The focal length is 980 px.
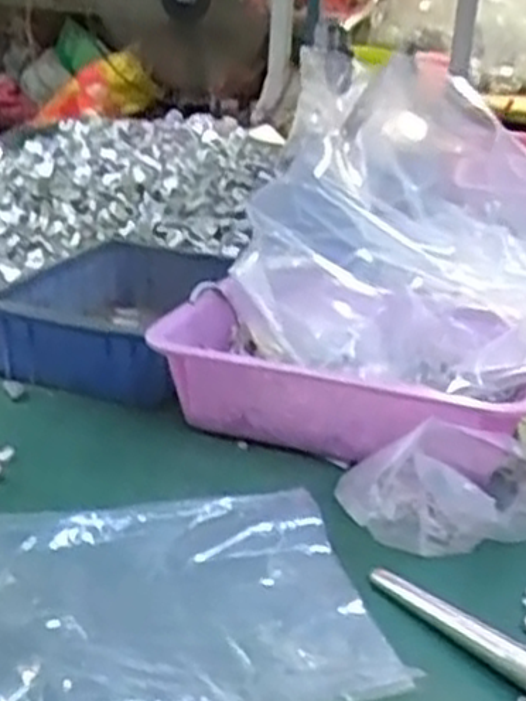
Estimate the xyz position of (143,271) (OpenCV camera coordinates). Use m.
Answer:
(-0.126, -0.082, 1.047)

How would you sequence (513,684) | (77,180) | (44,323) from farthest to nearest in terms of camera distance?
(77,180)
(44,323)
(513,684)

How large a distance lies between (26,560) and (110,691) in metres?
0.144

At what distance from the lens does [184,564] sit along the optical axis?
61.2 centimetres

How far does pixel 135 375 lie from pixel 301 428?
160 millimetres

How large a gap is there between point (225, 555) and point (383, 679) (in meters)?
0.148

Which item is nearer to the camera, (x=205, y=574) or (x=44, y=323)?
(x=205, y=574)

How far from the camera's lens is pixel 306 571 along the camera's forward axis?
1.986 ft

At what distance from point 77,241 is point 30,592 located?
0.699m

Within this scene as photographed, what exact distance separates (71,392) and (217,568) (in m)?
0.293

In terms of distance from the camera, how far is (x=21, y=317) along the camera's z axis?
82.9 cm

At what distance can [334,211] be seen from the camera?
2.590 ft

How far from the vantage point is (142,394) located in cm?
82.9

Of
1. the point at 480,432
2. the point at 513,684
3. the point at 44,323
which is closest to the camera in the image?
the point at 513,684

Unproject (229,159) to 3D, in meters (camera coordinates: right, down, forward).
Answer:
(-0.051, -0.291, 1.541)

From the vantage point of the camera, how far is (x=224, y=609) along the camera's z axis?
1.843ft

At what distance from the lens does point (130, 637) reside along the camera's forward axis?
53.2 centimetres

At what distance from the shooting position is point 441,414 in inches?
26.16

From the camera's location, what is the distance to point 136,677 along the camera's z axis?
492 mm

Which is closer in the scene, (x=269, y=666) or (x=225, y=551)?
(x=269, y=666)

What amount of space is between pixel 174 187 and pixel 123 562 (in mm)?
838

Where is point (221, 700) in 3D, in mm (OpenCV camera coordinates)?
(-21, 175, 476)

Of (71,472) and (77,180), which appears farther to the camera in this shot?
(77,180)
